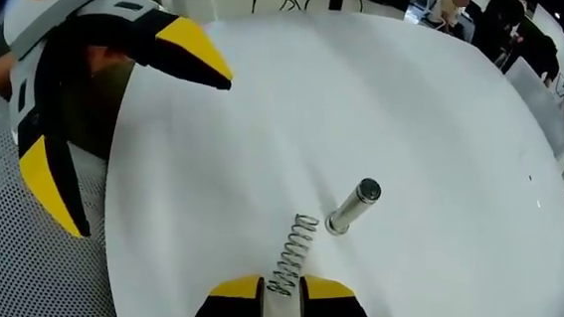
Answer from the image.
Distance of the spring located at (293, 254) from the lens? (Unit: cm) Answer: 13.1
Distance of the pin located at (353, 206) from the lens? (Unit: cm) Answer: 9.7
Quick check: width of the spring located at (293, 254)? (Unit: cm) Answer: 1.6
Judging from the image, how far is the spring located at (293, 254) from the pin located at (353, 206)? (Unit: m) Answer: 0.055
